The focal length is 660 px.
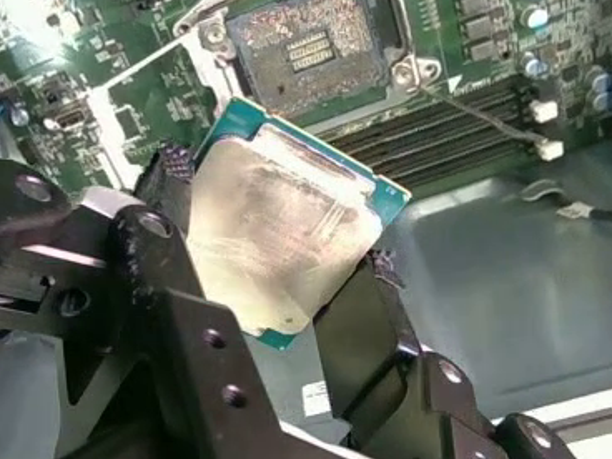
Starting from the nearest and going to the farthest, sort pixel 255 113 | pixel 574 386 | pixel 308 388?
pixel 255 113
pixel 574 386
pixel 308 388

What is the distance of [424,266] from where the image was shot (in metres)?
0.303

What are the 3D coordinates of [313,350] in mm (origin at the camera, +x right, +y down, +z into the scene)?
(3, 51, 278)

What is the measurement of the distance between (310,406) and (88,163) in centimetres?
15.8

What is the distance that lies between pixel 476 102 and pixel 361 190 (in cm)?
18.6

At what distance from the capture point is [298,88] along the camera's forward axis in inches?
11.77

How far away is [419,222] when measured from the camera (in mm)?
333

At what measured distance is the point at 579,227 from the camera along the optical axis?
0.294 meters

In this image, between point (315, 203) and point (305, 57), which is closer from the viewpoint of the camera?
point (315, 203)

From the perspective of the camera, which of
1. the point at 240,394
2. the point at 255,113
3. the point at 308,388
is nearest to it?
the point at 240,394

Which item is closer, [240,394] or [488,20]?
[240,394]

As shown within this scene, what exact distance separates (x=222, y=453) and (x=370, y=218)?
0.279 feet

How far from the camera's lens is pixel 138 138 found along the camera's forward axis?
30.8cm

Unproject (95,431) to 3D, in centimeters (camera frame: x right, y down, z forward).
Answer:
(-3.0, 2.9, 8.9)

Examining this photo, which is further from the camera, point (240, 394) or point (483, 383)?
point (483, 383)

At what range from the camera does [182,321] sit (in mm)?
85

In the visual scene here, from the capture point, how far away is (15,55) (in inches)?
11.12

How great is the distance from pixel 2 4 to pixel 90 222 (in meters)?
0.207

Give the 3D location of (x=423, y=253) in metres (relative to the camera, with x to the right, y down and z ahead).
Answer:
(0.053, 0.011, 0.310)

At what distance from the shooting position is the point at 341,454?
9.0 cm

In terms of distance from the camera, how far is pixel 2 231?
0.087 meters

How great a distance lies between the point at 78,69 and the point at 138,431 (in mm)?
249

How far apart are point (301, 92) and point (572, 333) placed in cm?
14.8
